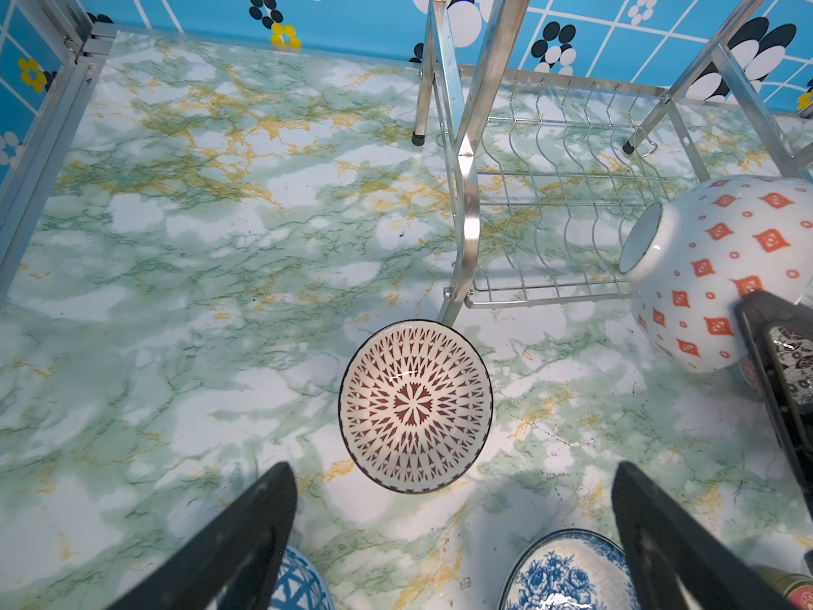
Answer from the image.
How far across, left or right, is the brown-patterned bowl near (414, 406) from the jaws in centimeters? 3 centimeters to the left.
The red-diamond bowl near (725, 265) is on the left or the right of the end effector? Right.
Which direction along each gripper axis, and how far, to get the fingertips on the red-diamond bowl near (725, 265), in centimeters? 14 centimeters to the right, 2 centimeters up, 9 centimeters forward.
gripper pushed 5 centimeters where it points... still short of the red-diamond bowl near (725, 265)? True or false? true
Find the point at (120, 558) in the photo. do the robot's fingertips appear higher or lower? Higher.
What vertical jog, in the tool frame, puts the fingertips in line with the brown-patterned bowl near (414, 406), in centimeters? 13 centimeters down.
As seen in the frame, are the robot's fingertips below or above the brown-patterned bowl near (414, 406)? Below.
